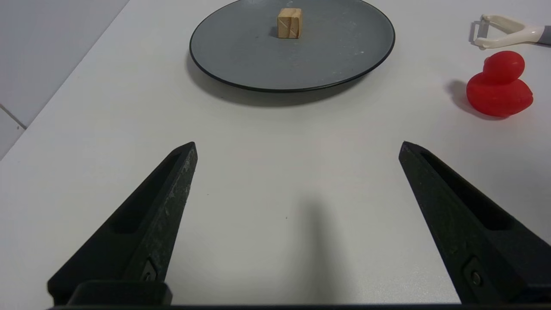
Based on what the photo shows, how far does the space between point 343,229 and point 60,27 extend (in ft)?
1.245

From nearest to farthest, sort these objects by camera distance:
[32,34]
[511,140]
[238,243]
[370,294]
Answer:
[370,294], [238,243], [511,140], [32,34]

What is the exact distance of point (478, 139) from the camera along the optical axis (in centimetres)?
22.3

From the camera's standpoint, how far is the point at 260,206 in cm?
20.0

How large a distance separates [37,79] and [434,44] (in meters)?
0.436

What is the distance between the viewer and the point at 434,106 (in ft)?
0.823

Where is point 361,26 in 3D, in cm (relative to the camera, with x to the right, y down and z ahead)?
(10.7, -15.1, 33.0)

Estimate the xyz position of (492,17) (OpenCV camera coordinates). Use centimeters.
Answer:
(26.3, -16.2, 32.9)

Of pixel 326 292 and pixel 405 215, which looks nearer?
pixel 326 292

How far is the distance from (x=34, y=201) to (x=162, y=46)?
0.229m

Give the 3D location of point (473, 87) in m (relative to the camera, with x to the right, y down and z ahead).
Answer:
(0.176, -0.058, 0.242)

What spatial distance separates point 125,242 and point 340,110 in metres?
0.220

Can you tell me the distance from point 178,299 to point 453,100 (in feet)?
0.906

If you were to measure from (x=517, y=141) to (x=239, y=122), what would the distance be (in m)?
0.230

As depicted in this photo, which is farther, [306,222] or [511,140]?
[511,140]

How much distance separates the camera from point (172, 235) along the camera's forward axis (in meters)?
0.091

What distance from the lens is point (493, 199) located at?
0.190 m

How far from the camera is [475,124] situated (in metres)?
0.234

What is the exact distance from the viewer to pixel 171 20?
401 mm

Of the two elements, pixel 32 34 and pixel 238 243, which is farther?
pixel 32 34

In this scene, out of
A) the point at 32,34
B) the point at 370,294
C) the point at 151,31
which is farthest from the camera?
the point at 151,31

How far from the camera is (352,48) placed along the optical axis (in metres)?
0.309

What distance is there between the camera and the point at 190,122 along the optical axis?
26.1 centimetres
